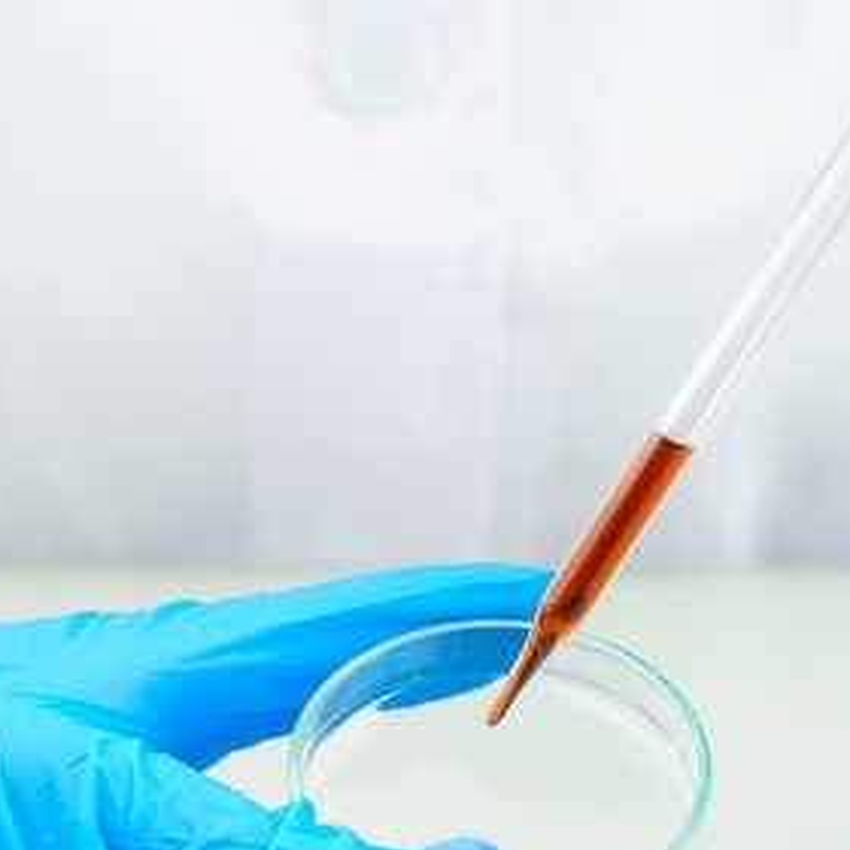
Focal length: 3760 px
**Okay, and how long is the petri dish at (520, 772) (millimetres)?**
72 millimetres.

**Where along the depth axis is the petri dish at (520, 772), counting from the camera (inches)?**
26.3 inches.

